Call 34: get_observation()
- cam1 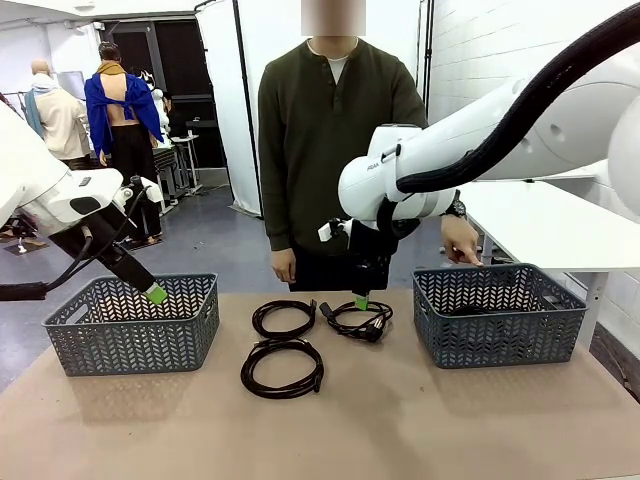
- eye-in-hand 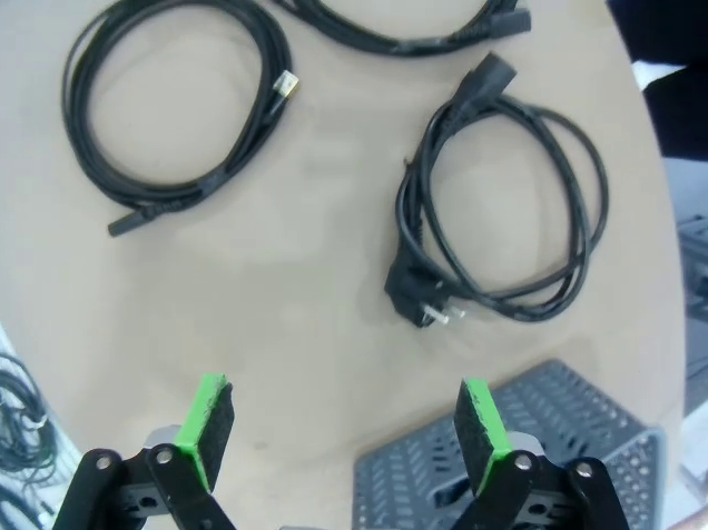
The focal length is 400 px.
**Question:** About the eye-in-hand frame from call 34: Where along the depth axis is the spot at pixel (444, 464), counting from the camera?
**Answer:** 0.250 m

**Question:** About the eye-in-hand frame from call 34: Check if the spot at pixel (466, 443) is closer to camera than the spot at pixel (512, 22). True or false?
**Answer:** true

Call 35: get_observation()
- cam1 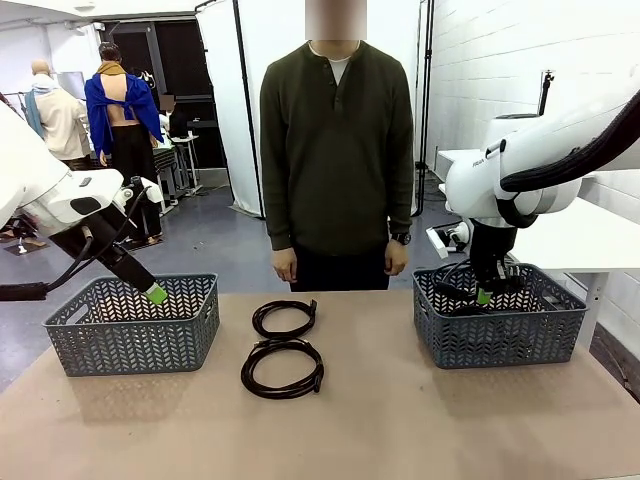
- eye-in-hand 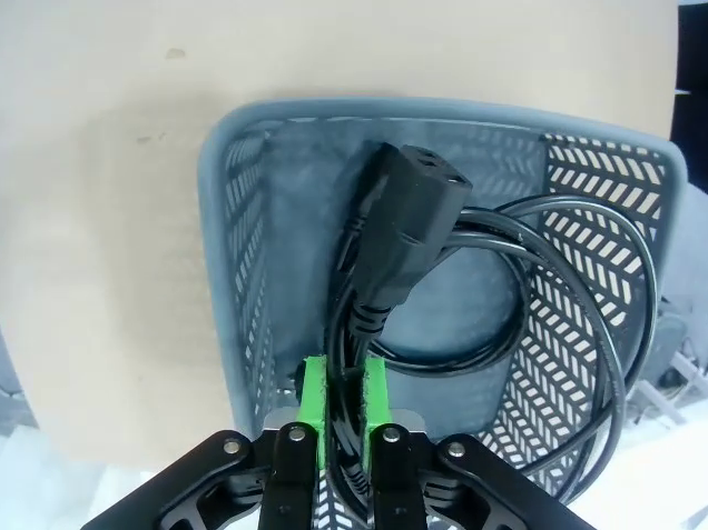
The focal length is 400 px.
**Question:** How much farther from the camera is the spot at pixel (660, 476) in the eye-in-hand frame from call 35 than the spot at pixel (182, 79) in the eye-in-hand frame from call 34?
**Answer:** 0.249 m

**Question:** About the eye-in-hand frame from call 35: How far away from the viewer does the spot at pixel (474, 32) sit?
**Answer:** 0.230 m

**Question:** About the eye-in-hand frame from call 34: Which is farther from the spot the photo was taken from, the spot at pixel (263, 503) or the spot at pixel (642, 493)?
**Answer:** the spot at pixel (263, 503)

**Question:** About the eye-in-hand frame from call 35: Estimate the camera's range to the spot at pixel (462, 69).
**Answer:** 0.239 m

